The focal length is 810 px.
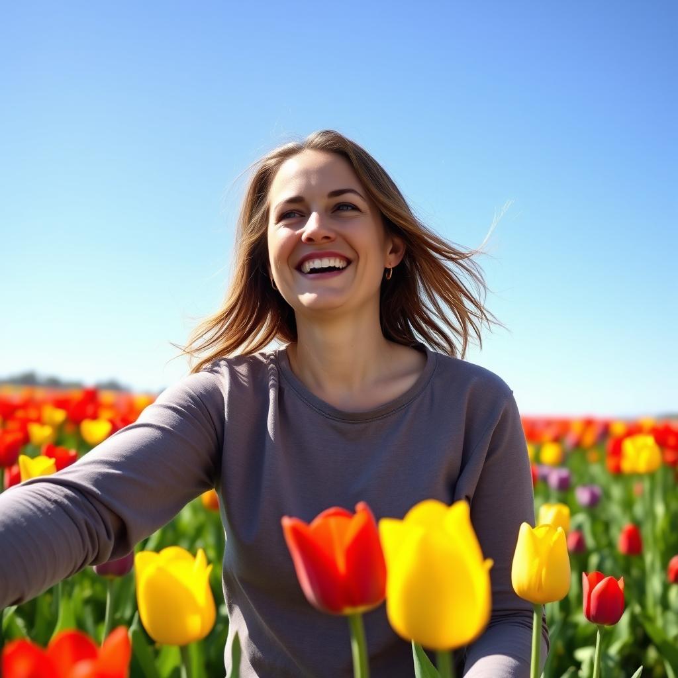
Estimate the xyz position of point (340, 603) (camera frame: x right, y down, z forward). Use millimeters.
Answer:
(2, 309, 944)

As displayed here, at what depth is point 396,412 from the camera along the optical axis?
7.61 ft

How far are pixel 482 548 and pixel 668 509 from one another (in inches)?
145

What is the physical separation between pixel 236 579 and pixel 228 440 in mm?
421

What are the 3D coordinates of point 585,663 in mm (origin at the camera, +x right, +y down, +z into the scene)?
(895, 1176, 2932)

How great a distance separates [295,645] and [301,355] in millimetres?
874

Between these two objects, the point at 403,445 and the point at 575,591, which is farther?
the point at 575,591

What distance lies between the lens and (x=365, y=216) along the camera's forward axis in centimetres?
253

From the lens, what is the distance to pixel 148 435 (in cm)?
206

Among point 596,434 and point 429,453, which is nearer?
point 429,453

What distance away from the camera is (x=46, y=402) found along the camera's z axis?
230 inches

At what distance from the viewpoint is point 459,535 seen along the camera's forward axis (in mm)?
859

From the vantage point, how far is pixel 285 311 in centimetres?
299

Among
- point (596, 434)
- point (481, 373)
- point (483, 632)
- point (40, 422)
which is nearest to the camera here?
point (483, 632)

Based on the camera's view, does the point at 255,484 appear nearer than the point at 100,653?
No

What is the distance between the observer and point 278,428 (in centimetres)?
228

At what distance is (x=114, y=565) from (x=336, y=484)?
3.06 feet

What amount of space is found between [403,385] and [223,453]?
1.88 feet

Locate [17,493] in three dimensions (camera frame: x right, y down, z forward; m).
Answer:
(-0.65, 0.31, 1.63)

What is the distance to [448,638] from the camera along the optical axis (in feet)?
2.86

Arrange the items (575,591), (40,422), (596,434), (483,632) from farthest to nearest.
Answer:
(596,434) → (40,422) → (575,591) → (483,632)

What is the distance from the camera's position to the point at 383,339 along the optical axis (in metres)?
2.68

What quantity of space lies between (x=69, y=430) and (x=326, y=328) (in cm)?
336
